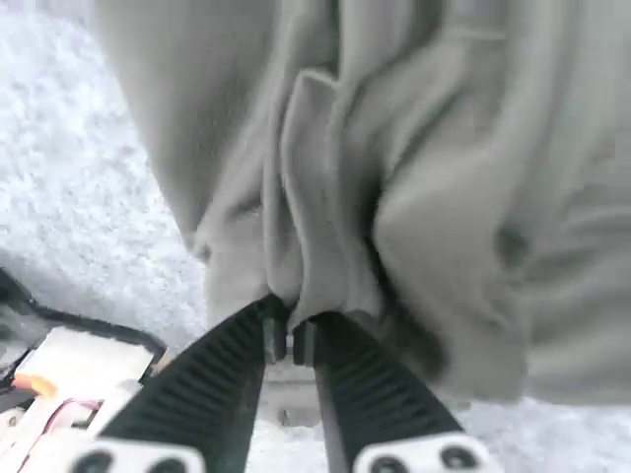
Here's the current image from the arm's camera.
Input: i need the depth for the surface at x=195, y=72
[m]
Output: 0.12m
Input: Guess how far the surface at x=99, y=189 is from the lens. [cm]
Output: 17cm
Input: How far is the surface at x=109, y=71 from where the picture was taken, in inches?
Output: 6in
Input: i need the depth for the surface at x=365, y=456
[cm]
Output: 7cm
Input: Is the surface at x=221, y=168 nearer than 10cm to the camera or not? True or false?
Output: false
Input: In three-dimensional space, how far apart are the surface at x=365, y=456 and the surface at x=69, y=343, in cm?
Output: 21cm
